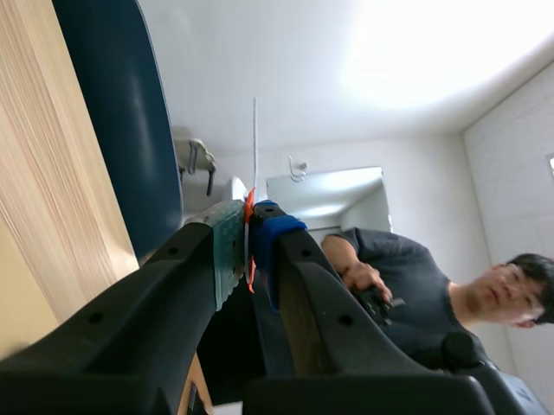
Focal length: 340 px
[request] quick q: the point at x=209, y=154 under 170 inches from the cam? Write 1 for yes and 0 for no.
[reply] 1
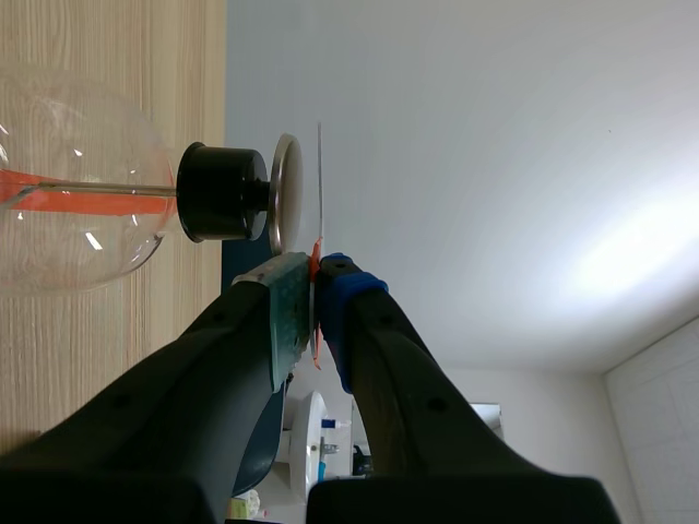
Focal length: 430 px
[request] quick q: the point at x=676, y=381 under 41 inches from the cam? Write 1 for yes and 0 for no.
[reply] 0
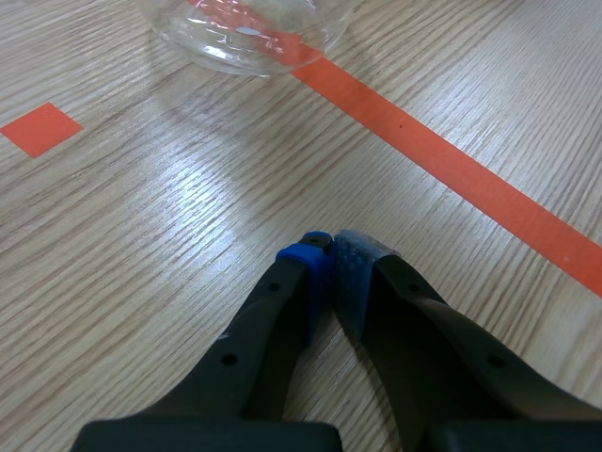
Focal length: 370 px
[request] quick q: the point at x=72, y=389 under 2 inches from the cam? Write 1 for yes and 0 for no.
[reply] 0
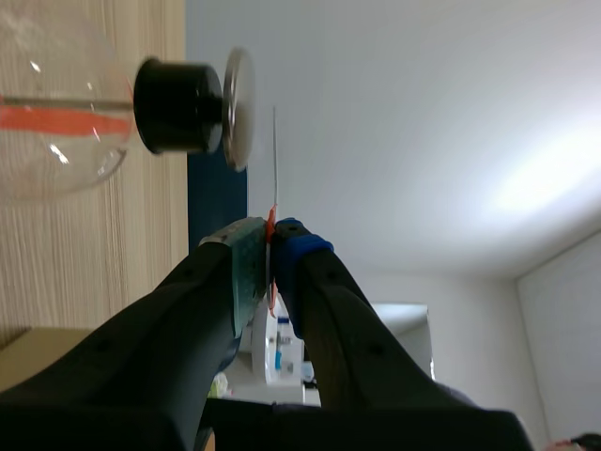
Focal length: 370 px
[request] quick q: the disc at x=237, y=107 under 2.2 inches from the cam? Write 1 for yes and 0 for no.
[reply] 0
